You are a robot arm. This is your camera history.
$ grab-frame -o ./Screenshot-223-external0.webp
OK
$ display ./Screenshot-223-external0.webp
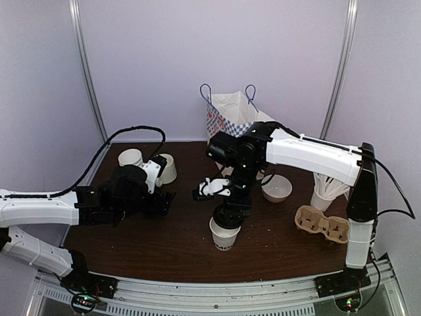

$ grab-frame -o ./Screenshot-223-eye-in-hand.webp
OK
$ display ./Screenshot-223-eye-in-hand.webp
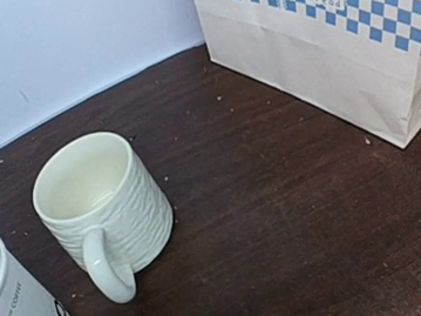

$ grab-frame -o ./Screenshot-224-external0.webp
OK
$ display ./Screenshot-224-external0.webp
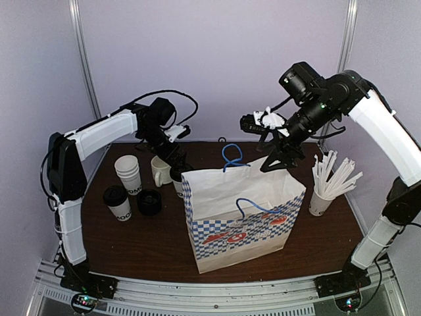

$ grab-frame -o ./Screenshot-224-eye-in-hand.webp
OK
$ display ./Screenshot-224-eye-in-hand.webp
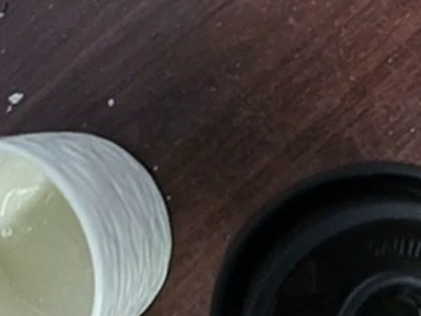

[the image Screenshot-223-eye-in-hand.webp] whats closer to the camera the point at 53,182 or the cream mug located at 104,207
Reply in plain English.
The cream mug located at 104,207, by the look of it.
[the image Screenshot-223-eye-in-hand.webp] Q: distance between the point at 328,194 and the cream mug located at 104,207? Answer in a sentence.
I get 18.7 centimeters.
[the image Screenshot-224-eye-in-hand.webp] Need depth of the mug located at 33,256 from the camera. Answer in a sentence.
The depth is 24.9 centimeters.
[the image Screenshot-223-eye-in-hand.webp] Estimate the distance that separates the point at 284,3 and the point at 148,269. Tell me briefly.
Just about 27.2 centimeters.
